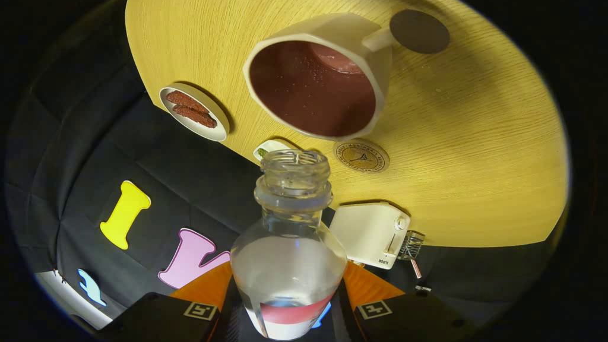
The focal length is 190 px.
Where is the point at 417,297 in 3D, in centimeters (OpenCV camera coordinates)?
(5.7, 6.8, 6.1)

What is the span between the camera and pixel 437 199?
0.312m

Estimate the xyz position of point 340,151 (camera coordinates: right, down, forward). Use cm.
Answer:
(6.2, -3.9, 32.5)

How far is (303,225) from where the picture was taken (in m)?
0.085

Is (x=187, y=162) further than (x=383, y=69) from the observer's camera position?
Yes

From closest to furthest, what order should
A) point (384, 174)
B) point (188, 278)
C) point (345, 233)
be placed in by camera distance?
point (384, 174) → point (345, 233) → point (188, 278)

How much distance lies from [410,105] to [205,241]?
705mm

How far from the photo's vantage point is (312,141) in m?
0.341

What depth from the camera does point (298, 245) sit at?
0.271 feet

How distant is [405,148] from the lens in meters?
0.246

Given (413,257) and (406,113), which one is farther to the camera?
(413,257)

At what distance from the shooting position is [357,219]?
43.5 centimetres

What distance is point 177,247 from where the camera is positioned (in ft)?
1.758

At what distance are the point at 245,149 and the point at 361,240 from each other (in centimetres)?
40.4

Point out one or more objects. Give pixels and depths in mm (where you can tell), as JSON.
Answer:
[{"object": "cup", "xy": [320, 81], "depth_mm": 157}, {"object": "bottle", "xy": [288, 256], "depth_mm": 80}, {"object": "coaster", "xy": [420, 31]}]

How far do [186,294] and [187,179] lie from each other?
0.647 meters

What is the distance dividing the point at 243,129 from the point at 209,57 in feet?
0.703

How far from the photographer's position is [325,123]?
13.9cm
